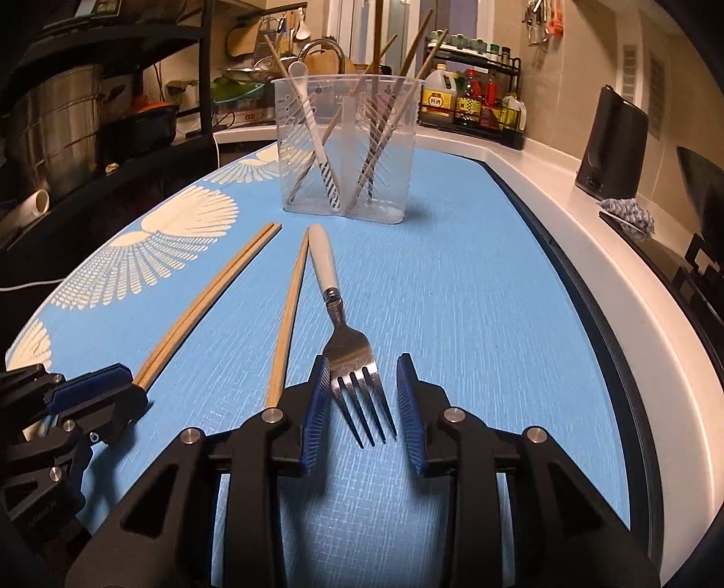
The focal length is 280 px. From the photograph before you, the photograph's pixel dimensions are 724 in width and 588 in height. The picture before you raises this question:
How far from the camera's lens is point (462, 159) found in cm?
58.9

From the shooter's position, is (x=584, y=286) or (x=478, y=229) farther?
(x=478, y=229)

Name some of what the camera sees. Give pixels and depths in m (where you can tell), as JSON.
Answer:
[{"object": "condiment rack", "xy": [475, 99], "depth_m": 0.802}, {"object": "grey cloth", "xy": [629, 217]}, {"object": "white-handled fork", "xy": [344, 325], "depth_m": 0.160}, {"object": "single chopstick", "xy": [285, 330], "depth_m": 0.155}]

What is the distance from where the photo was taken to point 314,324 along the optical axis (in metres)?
0.167

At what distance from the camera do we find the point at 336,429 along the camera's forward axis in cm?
11.7

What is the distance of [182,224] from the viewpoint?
0.879 ft

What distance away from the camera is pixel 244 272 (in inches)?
8.09

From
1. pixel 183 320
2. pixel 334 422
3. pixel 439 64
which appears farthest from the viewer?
pixel 439 64

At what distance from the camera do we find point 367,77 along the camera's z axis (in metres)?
0.194

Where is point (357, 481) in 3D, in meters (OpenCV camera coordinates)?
(-0.002, 0.078, 0.098)

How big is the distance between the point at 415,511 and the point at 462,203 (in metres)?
0.358

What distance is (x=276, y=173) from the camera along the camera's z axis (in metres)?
0.416

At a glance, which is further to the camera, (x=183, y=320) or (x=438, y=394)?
(x=183, y=320)

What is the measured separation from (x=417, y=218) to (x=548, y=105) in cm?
79.1

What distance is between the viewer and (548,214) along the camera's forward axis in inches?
11.02

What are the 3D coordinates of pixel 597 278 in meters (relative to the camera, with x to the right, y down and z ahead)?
(0.206, -0.015, 0.178)

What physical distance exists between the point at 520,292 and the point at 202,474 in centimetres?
23.5

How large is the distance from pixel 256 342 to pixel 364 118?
218mm
